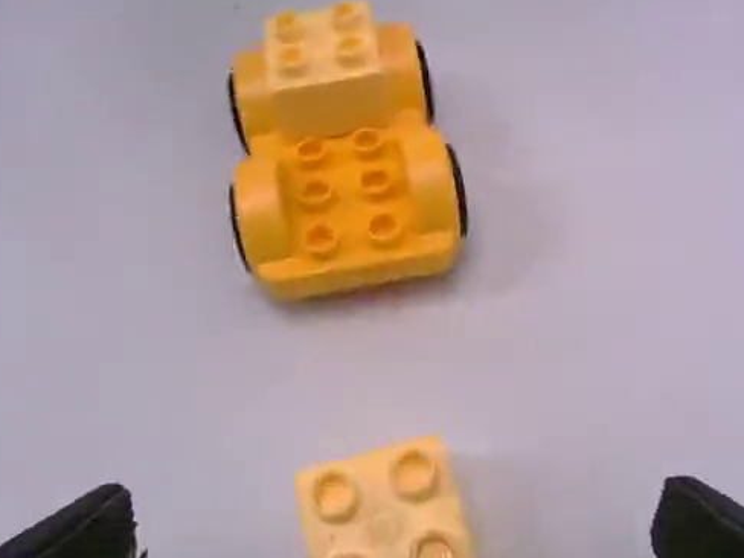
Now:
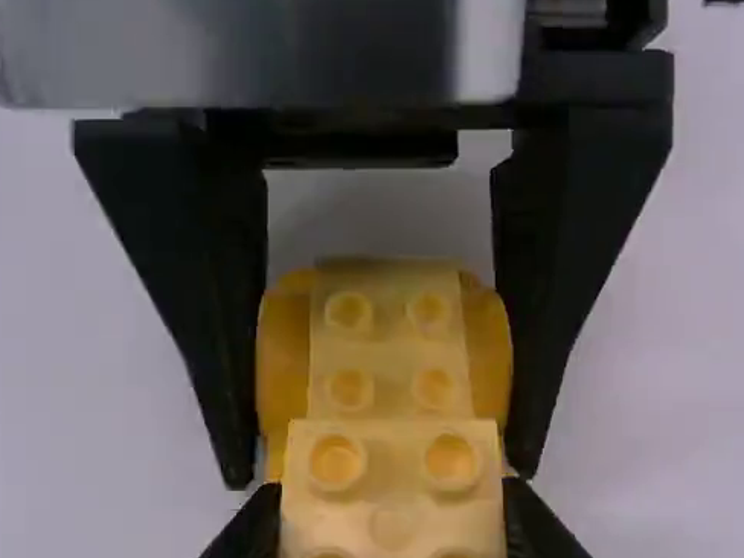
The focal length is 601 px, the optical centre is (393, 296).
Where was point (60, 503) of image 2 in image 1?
[101, 250]
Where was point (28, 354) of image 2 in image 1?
[63, 173]
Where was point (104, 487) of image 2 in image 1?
[132, 235]
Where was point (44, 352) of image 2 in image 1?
[75, 169]
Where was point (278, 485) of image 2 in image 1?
on the gripper
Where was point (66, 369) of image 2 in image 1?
[92, 176]
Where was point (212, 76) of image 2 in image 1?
out of view
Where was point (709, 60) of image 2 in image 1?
out of view
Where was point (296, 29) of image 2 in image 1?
out of view
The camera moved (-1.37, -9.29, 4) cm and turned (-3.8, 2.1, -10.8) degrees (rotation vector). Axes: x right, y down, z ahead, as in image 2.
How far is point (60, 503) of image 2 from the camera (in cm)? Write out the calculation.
In image 1: (101, 250)
Lens distortion: small
Corrected for the turn = (101, 250) rotated by (3.8, -2.1, 10.8) degrees = (88, 151)
Shift in y = 151 − 503 = -352 px
Pixels from centre = 151 − 296 = -145 px
Depth = (focal length × move down − pixels from centre × move ahead) ÷ shift = (601 × (-9.29) − (-145) × 4) ÷ (-352) = (-5583.29 − (-580)) ÷ (-352) = -5003.29 ÷ (-352) = 14.2 cm
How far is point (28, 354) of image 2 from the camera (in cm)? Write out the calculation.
In image 1: (63, 173)
Lens distortion: small
Corrected for the turn = (63, 173) rotated by (3.8, -2.1, 10.8) degrees = (61, 63)
Shift in y = 63 − 354 = -291 px
Pixels from centre = 63 − 296 = -233 px
Depth = (focal length × move down − pixels from centre × move ahead) ÷ shift = (601 × (-9.29) − (-233) × 4) ÷ (-291) = (-5583.29 − (-932)) ÷ (-291) = -4651.29 ÷ (-291) = 16.0 cm
